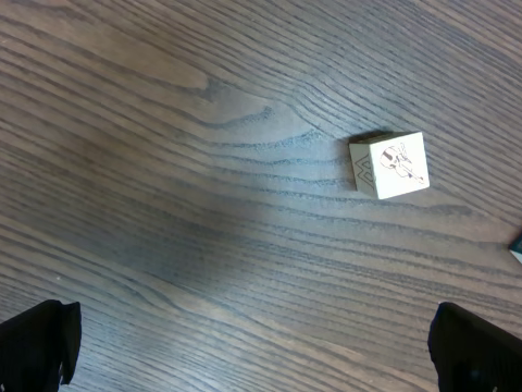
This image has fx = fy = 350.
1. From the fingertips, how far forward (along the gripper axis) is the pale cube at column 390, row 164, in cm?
10.7 centimeters
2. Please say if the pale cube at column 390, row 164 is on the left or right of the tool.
Right
